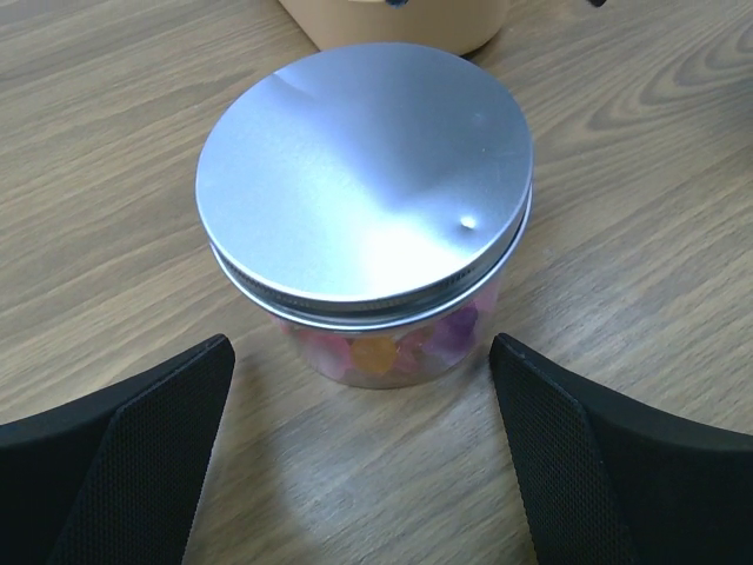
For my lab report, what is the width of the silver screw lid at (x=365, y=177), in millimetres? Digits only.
78
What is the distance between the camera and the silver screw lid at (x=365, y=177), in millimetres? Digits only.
106
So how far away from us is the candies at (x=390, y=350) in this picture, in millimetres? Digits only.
121
